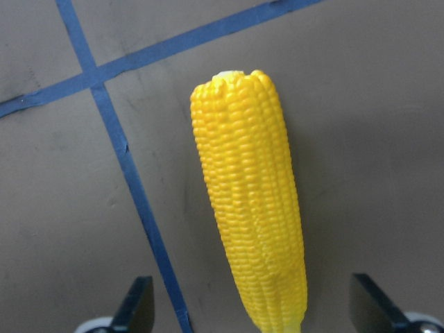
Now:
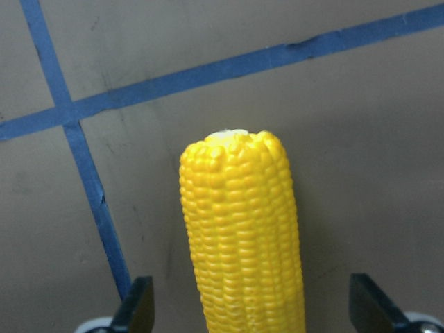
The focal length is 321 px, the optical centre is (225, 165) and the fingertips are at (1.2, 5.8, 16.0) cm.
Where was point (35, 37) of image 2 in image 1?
[64, 15]
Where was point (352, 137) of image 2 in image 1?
[330, 75]
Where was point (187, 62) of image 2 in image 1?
[190, 25]
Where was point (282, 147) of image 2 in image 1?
[271, 82]
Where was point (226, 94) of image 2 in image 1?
[223, 47]
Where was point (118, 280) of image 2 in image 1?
[143, 219]
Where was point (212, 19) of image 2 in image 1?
out of view
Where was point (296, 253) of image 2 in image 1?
[289, 168]
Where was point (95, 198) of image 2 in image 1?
[120, 148]
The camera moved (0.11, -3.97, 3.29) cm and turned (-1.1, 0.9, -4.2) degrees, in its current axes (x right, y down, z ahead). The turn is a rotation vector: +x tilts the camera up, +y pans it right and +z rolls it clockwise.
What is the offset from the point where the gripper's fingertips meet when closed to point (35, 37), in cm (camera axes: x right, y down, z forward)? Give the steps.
Same point in image 1: (64, 15)
Lens distortion: small
Without the rotation = (64, 15) rotated by (1.1, -0.9, 4.2) degrees = (68, -6)
Disparity in y = -6 - 37 = -43 px
Pixels from centre = -6 - 165 = -171 px
Depth = (focal length · move down - pixels from centre · move ahead) / disparity = (321 · (-3.97) - (-171) · 3.29) / (-43) = (-1274.37 - (-562.59)) / (-43) = -711.78 / (-43) = 16.6 cm
Right of the camera = (x - centre x) · depth / focal length = (35 - 225) · 16.6 / 321 = -9.8 cm
Down from the camera = (y - centre y) · depth / focal length = (37 - 165) · 16.6 / 321 = -6.6 cm
Offset = (right, down, depth) - fingertips = (-9.8, -6.6, 16.6) - (1.2, 5.8, 16.0) = (-11.0, -12.4, 0.6) cm
Between the fingers? no
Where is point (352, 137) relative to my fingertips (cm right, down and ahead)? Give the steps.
Same point in image 1: (330, 75)
Lens distortion: small
Without the rotation = (330, 75) rotated by (1.1, -0.9, 4.2) degrees = (332, 77)
Disparity in y = 77 - 137 = -60 px
Pixels from centre = 77 - 165 = -88 px
Depth = (focal length · move down - pixels from centre · move ahead) / disparity = (321 · (-3.97) - (-88) · 3.29) / (-60) = (-1274.37 - (-289.52)) / (-60) = -984.85 / (-60) = 16.4 cm
Right of the camera = (x - centre x) · depth / focal length = (352 - 225) · 16.4 / 321 = 6.5 cm
Down from the camera = (y - centre y) · depth / focal length = (137 - 165) · 16.4 / 321 = -1.4 cm
Offset = (right, down, depth) - fingertips = (6.5, -1.4, 16.4) - (1.2, 5.8, 16.0) = (5.3, -7.2, 0.4) cm
Between the fingers? no
